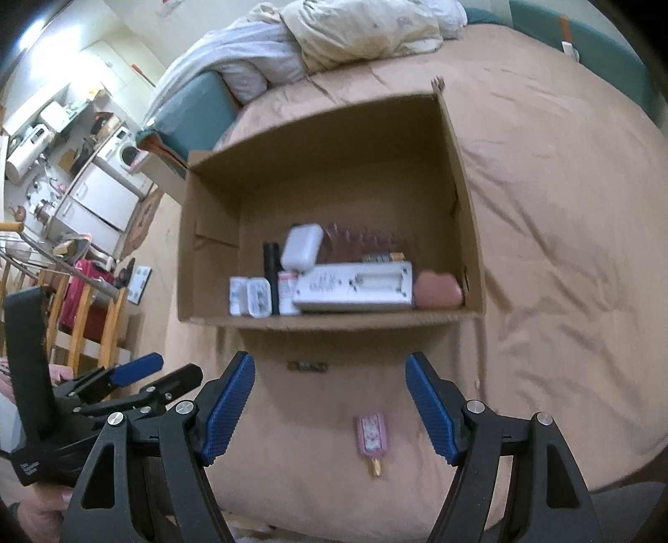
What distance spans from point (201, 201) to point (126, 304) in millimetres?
1701

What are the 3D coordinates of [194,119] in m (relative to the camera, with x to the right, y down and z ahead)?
(-0.371, -0.460, 0.509)

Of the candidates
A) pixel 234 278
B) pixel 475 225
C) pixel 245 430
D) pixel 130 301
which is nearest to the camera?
pixel 475 225

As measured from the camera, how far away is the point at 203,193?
27.1 centimetres

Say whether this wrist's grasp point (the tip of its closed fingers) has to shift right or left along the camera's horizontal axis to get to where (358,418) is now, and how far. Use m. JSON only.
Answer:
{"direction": "right", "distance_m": 0.024}

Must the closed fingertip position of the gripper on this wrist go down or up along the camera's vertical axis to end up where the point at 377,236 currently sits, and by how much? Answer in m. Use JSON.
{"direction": "up", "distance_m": 0.093}

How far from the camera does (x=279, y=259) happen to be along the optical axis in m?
0.301

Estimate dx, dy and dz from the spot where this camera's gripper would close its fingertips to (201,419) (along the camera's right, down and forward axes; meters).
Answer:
(-0.044, 0.006, -0.061)

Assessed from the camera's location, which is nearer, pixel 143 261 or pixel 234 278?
pixel 234 278

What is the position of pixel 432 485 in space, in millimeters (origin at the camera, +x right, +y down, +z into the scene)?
(90, 176, 166)

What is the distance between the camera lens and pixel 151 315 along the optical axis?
3.899 ft

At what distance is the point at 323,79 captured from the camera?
63.1 cm

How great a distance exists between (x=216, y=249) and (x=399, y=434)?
28.9 cm

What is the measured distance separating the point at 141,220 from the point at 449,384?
8.661 ft

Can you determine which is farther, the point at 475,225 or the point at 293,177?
the point at 293,177

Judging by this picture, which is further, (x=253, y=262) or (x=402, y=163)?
(x=253, y=262)

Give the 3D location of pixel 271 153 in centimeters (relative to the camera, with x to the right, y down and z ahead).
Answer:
(-6.7, -14.8, 24.8)

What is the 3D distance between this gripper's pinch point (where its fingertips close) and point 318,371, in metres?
0.134

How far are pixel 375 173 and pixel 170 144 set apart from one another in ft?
1.663

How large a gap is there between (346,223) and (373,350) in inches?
5.50

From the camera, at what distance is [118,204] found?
1.820m

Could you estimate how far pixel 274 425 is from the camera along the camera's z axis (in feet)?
0.802

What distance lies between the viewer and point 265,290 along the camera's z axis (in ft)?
0.918

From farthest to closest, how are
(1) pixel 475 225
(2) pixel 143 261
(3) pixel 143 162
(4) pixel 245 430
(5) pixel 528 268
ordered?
1. (2) pixel 143 261
2. (3) pixel 143 162
3. (4) pixel 245 430
4. (5) pixel 528 268
5. (1) pixel 475 225

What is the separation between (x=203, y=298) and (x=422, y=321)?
0.237 metres

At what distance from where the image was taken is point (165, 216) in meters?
1.604

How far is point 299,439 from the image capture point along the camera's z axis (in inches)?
9.03
